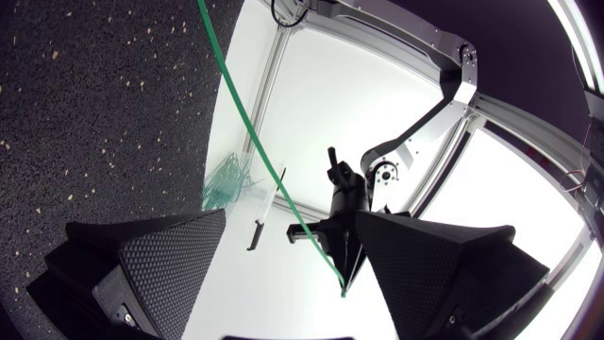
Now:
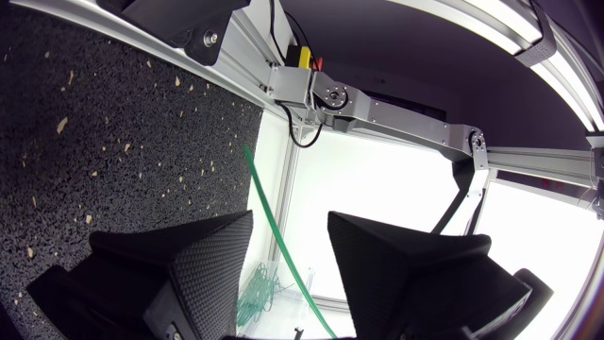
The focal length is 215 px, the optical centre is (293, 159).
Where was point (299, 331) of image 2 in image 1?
[260, 224]
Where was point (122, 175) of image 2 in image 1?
[93, 16]
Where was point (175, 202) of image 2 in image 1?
[139, 51]
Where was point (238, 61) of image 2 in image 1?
out of view
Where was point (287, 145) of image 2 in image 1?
[274, 39]
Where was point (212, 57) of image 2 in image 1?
out of view
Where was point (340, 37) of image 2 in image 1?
out of view
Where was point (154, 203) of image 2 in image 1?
[118, 47]
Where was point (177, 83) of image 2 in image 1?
out of view
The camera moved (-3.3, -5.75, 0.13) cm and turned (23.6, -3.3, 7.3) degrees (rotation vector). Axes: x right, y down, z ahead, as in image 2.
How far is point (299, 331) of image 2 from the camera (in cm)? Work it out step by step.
Match in image 1: (260, 224)
Lens distortion: too large to triangulate
Depth ≈ 37.3 cm
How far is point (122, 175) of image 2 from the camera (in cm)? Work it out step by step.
Match in image 1: (93, 16)
Lens distortion: too large to triangulate
Depth ≈ 11.5 cm
